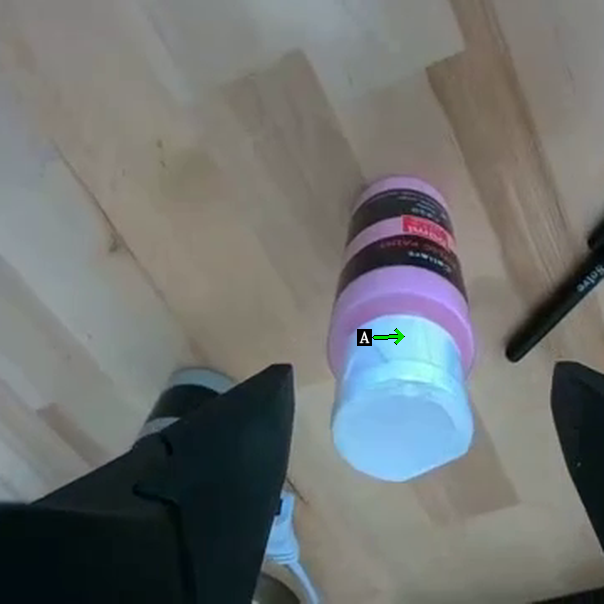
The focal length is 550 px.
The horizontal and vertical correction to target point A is 0.3 in to the left and 0.4 in up.
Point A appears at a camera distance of 4.3 in.
